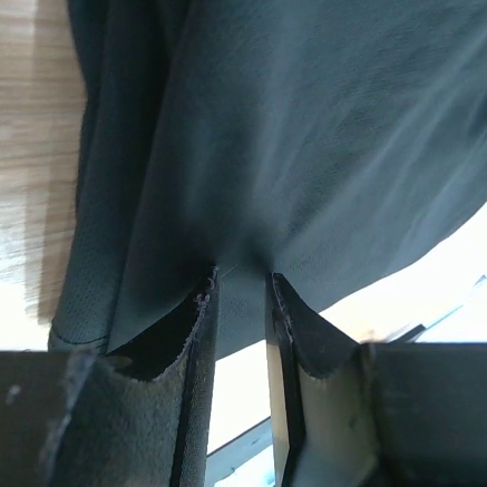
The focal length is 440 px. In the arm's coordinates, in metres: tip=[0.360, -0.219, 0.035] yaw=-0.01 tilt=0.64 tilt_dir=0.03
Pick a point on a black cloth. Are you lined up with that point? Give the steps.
Black cloth: pixel (343, 118)
Where the gripper would land if lowered vertically: (229, 258)
Error right in the picture ≈ 0.047 m
Error up in the picture ≈ 0.039 m
Picture right, in the arm's axes = (cos(yaw), sin(yaw)) = (cos(-0.01), sin(-0.01)) = (1.000, -0.010)
Picture up, in the arm's axes = (-sin(yaw), cos(yaw)) = (0.010, 1.000)
Move = error right * picture right + error up * picture up = 0.047 * (1.000, -0.010) + 0.039 * (0.010, 1.000) = (0.047, 0.039) m
Goal = tip + move = (0.360, -0.219) + (0.047, 0.039) = (0.407, -0.180) m
Length of the move = sqrt(0.047^2 + 0.039^2) = 0.061 m
Lined up (within 0.02 m)? 0.061 >= 0.02, so no
